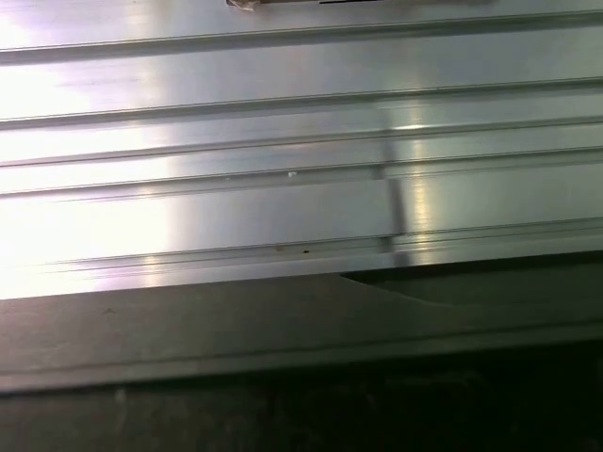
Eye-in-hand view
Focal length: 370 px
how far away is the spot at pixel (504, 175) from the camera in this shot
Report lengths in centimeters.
The depth is 21.7 cm.
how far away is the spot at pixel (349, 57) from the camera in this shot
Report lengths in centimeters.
The depth is 21.1 cm.
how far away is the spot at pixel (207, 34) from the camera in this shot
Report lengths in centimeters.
The depth is 20.7 cm.
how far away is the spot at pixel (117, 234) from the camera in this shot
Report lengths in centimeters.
The depth is 21.0 cm.
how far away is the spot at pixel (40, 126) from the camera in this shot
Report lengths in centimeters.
The depth is 20.5 cm.
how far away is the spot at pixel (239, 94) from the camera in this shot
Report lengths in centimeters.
The depth is 20.8 cm.
